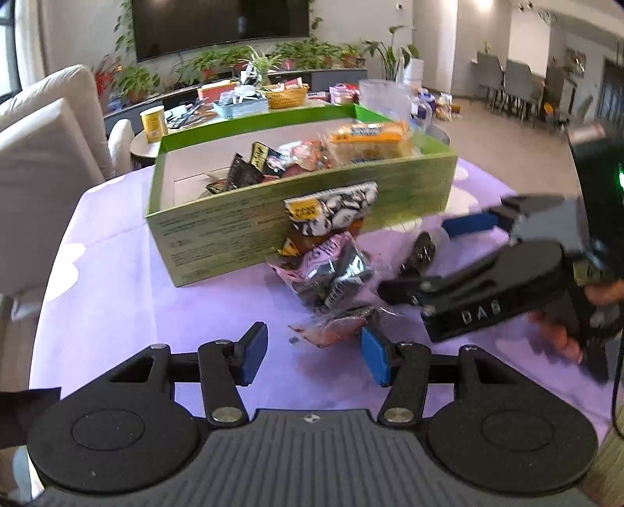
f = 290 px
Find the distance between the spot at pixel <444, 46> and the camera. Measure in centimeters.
About 295.3 centimetres
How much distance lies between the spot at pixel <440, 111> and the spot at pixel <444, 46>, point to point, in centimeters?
About 179.7 centimetres
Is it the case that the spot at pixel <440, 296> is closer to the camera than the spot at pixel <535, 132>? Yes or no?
Yes
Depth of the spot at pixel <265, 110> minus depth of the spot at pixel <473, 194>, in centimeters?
About 59.0 centimetres
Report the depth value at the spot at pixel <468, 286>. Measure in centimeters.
About 13.7 centimetres
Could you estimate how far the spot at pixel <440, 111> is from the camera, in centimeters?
About 236.7 centimetres
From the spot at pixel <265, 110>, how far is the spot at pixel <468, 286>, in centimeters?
About 96.5 centimetres
